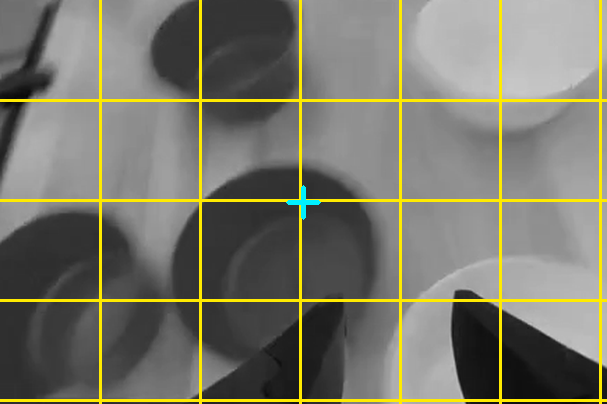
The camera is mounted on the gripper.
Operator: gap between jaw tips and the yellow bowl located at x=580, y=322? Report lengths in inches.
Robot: 5.8
